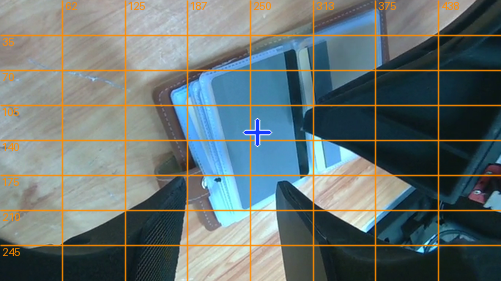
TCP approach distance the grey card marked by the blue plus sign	43 mm
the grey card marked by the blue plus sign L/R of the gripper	right
